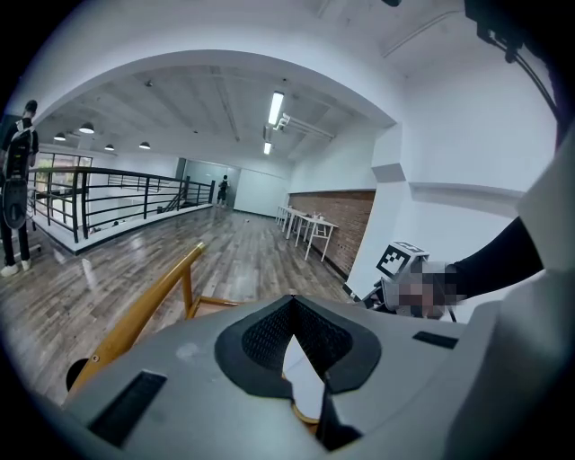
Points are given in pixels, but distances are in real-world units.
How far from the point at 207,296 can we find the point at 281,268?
110.8 cm

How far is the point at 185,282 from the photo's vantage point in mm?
236

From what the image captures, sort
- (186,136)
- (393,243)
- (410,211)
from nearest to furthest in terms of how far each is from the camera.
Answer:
(393,243) < (410,211) < (186,136)

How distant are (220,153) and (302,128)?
3.711 m

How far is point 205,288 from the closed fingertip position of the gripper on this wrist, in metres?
1.435

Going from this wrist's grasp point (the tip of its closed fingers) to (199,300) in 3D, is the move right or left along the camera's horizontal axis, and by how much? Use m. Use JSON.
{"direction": "left", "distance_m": 0.234}

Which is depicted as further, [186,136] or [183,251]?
[186,136]

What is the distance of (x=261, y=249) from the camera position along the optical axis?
2535 mm

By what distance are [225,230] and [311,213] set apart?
7.499 feet

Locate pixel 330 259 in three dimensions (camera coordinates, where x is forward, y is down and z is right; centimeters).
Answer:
(251.8, 55.5, 75.1)

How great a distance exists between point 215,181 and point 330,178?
15.203ft

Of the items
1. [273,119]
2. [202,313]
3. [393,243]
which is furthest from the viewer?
[273,119]

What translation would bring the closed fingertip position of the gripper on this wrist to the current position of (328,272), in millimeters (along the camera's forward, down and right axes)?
(2073, 659, 620)

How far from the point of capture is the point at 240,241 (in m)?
2.672

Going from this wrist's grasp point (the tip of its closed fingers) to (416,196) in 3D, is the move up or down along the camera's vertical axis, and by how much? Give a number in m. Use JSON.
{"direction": "up", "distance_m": 0.409}

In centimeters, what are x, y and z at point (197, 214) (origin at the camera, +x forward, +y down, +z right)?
(387.9, -51.0, -300.2)

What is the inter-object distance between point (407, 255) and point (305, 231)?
373.4 cm

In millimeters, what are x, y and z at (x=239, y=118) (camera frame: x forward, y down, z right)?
(3417, -3508, -1602)

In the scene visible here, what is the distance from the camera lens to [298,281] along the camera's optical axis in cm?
172.8

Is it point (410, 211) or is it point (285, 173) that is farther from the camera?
point (285, 173)

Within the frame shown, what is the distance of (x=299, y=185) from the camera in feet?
15.460

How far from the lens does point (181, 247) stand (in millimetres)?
1731

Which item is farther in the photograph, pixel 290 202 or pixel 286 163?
pixel 290 202

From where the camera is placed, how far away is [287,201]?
577.3cm

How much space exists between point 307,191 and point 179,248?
341.3cm

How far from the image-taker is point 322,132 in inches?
106.56

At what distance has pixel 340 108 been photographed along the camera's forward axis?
1971 millimetres
